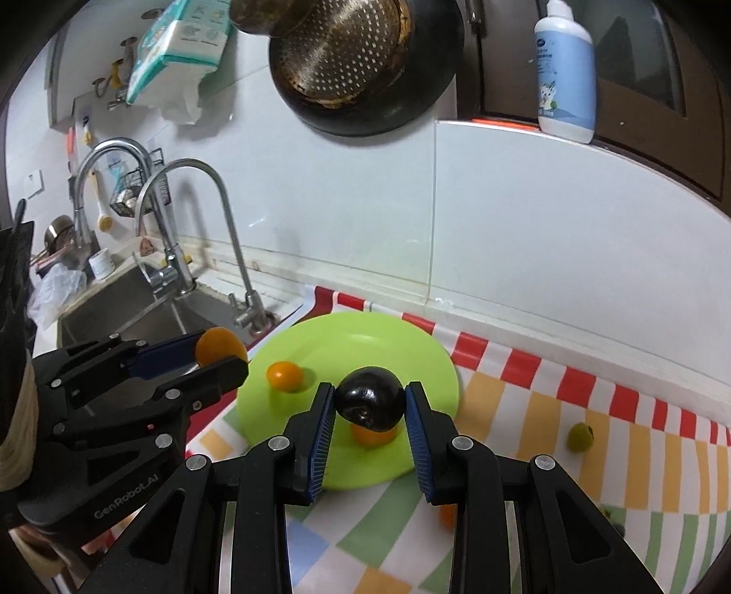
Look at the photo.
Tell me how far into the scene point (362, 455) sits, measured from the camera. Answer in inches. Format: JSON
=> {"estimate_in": 8.3}
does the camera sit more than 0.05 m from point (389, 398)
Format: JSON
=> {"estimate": true}
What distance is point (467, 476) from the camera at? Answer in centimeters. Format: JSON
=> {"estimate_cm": 6.3}
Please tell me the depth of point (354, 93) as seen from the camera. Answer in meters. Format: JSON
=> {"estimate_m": 0.196}
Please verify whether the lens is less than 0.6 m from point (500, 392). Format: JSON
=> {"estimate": true}
